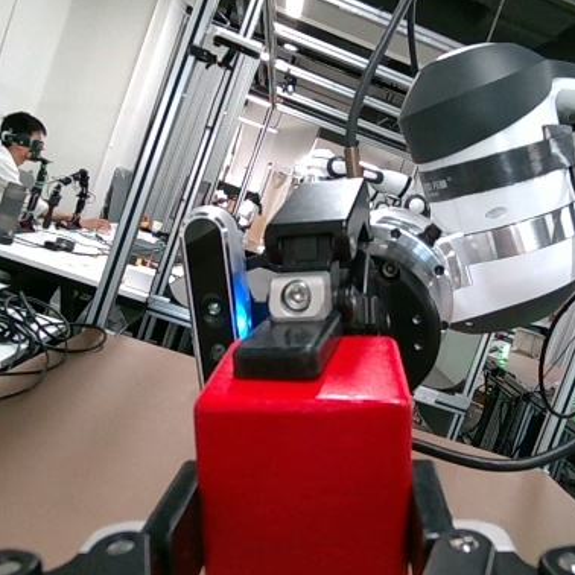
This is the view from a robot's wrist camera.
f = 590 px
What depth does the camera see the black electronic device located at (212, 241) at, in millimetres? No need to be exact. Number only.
230
